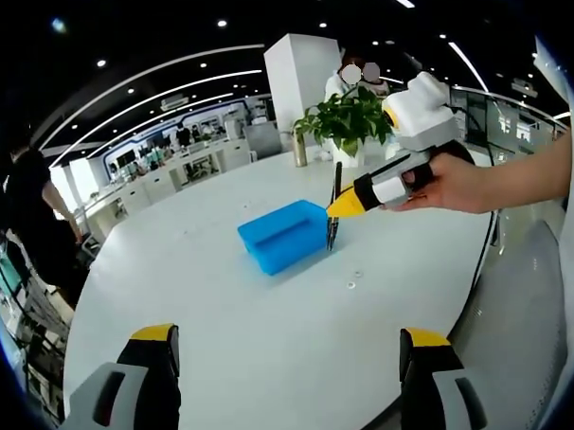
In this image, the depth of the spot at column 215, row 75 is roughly 366.1 cm.
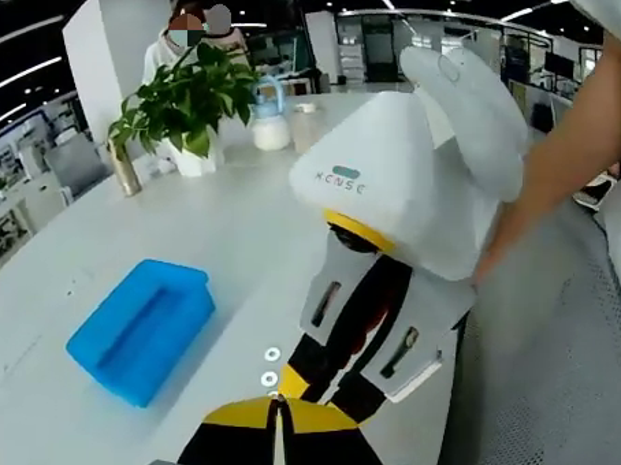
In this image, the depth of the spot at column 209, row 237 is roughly 45.9 cm.
